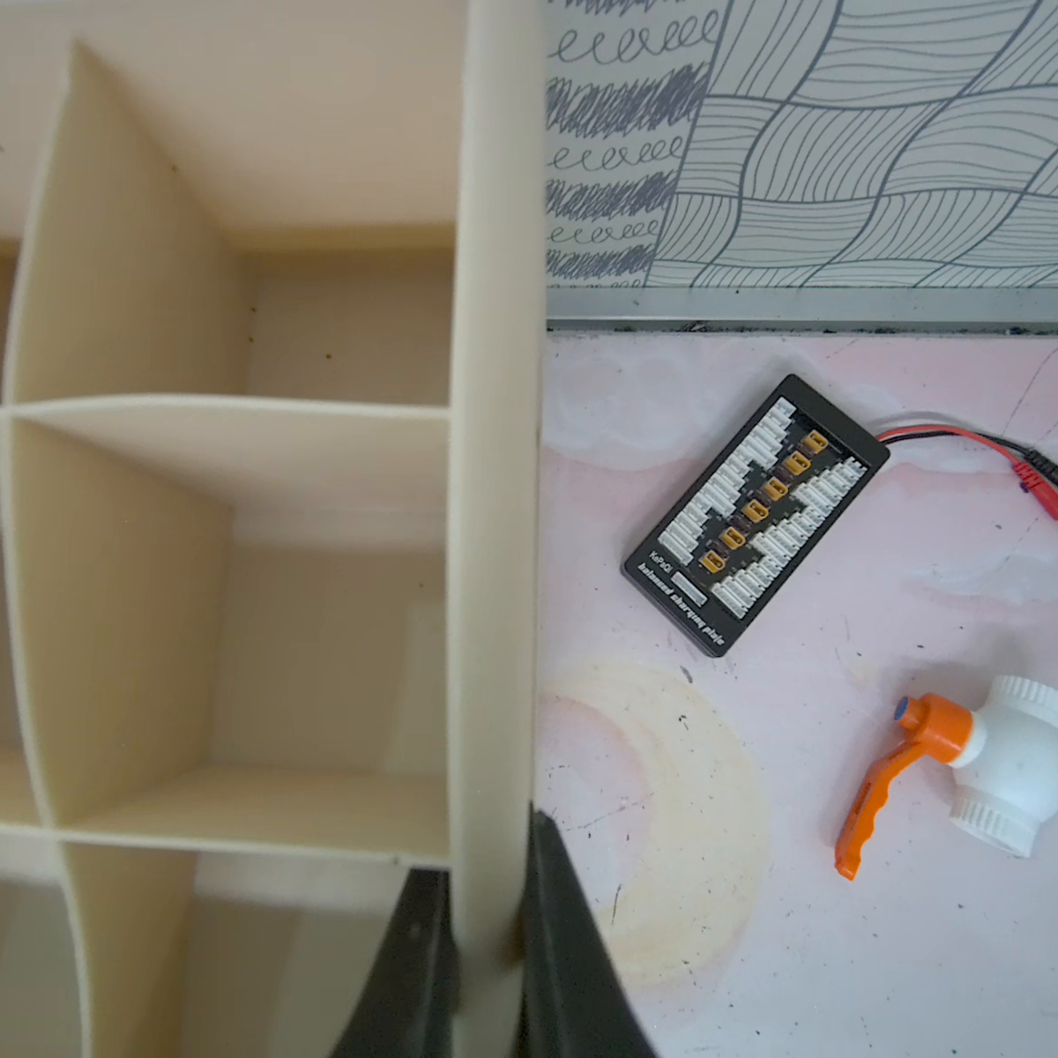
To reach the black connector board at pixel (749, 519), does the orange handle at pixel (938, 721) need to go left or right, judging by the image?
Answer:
left
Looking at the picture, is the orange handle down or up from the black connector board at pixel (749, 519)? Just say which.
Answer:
down
